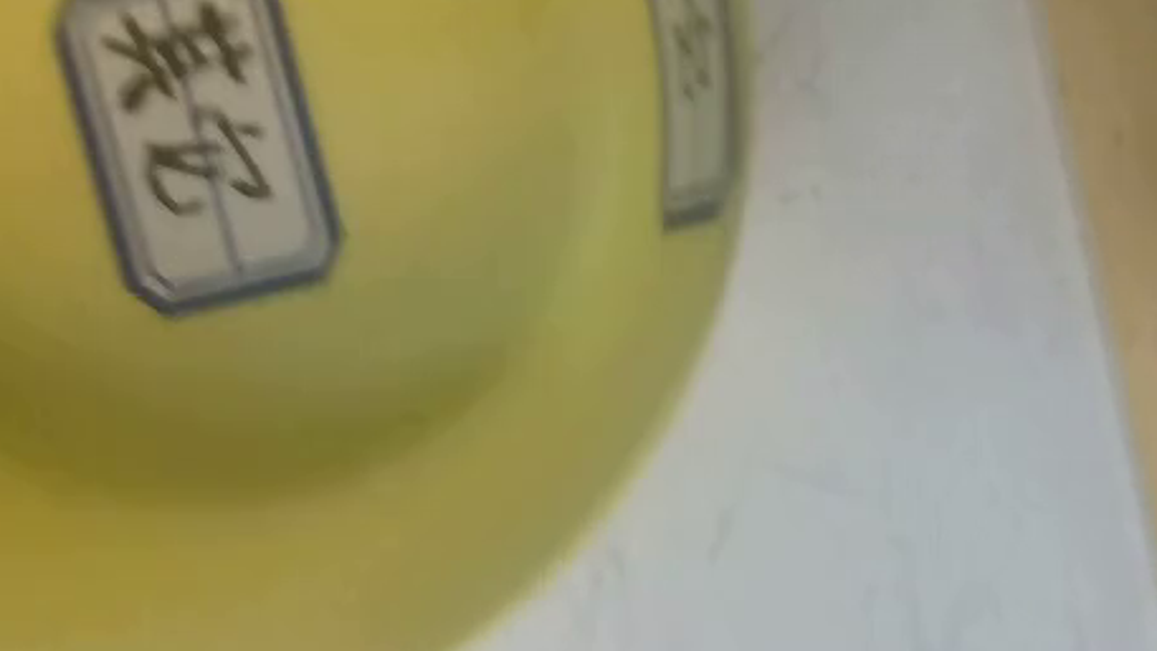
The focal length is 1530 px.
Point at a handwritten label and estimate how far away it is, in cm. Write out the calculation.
Location: (181, 64)
Edges: (93, 161), (305, 103)
Apparent size = sqrt((305 - 93)^2 + (161 - 103)^2) = 220 px
Real size: about 2.4 cm
Distance from the camera = focal length * real size / apparent size = 1530 * 2.4 / 220 = 16.7 cm
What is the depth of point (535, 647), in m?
0.183
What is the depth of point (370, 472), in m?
0.169
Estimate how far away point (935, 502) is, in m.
0.180
